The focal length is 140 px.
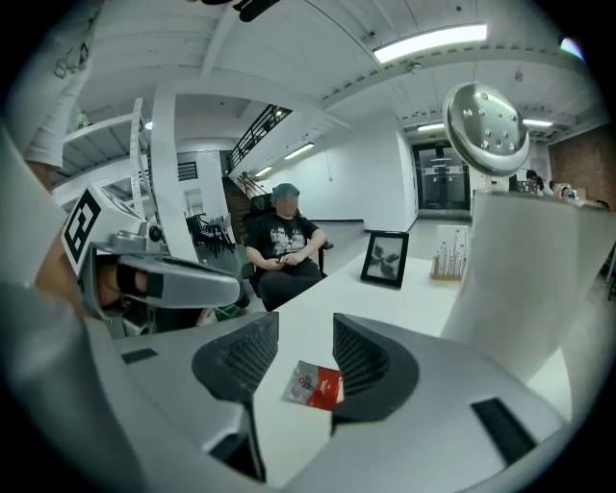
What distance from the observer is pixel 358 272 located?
44.1 cm

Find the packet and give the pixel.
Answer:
(317, 384)

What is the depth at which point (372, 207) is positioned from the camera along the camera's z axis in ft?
10.743

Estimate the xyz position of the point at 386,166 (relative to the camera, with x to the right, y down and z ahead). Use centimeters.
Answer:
(181.1, -173.4, 273.0)

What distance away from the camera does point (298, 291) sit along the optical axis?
2.059 ft

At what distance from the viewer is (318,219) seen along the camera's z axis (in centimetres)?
461.8

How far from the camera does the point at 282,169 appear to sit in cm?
506.4

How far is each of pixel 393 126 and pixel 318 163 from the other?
223.1 centimetres

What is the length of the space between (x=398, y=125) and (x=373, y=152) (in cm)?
109.3

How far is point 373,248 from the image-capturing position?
402mm

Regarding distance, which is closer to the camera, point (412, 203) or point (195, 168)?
point (412, 203)

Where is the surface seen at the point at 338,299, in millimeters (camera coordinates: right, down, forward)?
(82, 134, 333)

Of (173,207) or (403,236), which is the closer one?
(403,236)

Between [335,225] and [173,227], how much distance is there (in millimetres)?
3806

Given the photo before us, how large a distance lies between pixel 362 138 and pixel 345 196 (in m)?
1.539

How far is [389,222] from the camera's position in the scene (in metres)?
3.113

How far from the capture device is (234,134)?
4607 millimetres

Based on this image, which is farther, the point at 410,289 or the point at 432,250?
the point at 432,250
